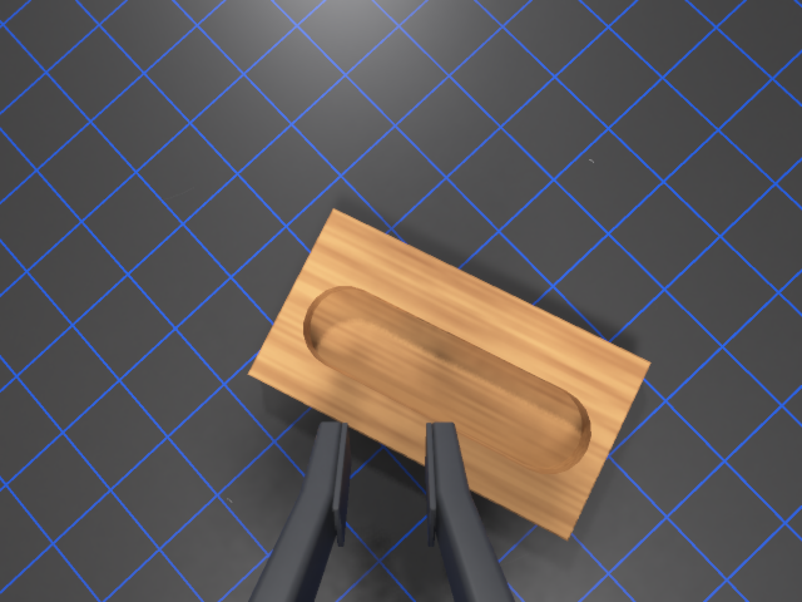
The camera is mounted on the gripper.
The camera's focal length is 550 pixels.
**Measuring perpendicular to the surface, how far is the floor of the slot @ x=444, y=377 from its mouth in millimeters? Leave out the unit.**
9

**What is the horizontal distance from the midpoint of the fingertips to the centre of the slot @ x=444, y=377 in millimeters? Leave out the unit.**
21

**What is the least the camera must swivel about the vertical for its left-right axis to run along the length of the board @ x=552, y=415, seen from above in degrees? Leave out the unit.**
27

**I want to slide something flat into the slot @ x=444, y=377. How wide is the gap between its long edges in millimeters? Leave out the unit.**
24

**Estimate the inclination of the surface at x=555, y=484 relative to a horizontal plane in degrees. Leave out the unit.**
0

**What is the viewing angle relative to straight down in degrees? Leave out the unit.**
6

